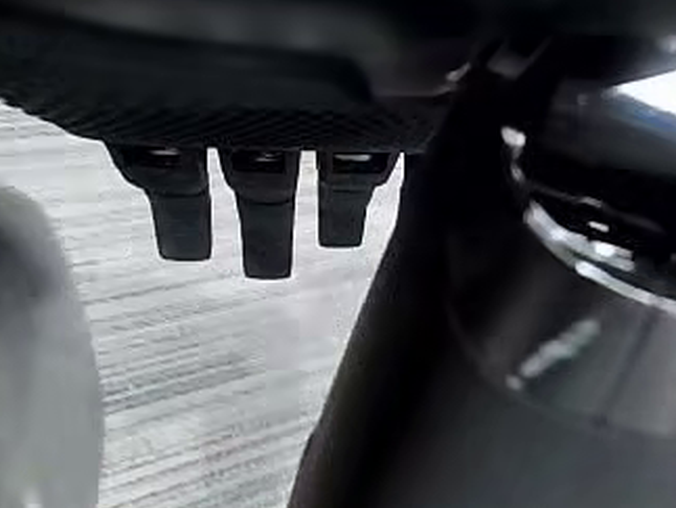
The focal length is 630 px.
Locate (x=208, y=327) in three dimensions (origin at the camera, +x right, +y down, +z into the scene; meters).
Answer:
(-0.122, 0.068, 0.606)

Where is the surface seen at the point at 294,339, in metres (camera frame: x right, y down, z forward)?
(-0.043, 0.084, 0.630)

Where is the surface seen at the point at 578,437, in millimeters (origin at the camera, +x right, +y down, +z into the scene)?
(25, 19, 67)

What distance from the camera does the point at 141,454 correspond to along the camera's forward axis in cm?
58.7

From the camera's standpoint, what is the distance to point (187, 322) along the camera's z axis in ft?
1.971

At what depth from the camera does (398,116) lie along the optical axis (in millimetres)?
78

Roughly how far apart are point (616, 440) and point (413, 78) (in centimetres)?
4.3

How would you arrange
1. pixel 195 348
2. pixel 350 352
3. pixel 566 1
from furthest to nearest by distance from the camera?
pixel 195 348 > pixel 350 352 > pixel 566 1

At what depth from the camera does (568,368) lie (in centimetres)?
6.4

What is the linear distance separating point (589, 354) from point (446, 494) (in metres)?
0.025

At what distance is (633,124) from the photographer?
63 mm

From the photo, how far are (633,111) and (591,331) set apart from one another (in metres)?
0.023

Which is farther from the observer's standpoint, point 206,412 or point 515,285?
point 206,412

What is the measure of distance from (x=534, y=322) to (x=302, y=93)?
0.114ft

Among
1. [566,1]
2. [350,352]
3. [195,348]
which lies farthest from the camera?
[195,348]

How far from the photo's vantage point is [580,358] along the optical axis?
0.208 ft

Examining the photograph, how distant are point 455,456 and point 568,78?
4.3 cm

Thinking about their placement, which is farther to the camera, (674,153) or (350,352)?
(350,352)

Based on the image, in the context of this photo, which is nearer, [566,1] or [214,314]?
[566,1]

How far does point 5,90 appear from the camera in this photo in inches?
2.82

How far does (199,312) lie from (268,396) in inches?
4.15

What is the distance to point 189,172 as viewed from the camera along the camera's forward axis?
0.120m

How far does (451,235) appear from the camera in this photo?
6.9 centimetres
